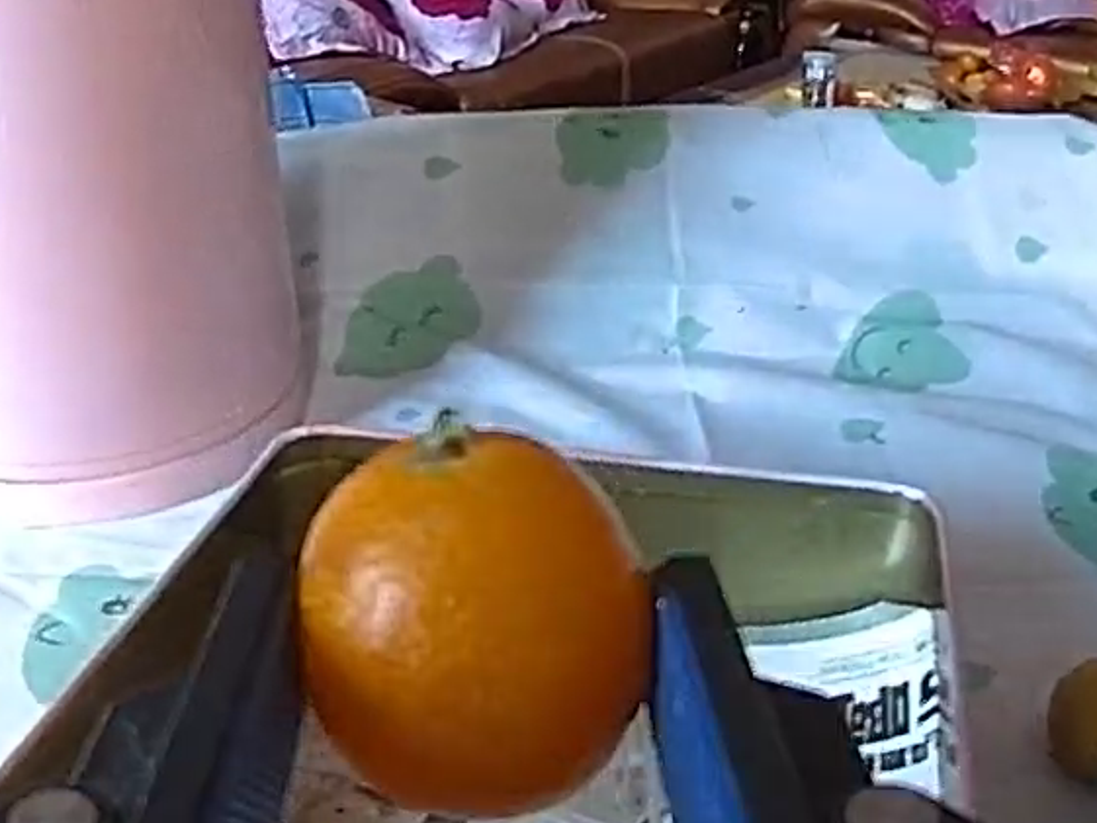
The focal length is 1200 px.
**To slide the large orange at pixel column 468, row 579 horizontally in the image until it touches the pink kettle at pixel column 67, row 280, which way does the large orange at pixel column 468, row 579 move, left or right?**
left

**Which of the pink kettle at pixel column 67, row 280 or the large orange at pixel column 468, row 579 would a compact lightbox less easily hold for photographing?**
the pink kettle

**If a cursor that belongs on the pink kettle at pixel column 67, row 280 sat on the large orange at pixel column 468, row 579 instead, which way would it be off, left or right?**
right

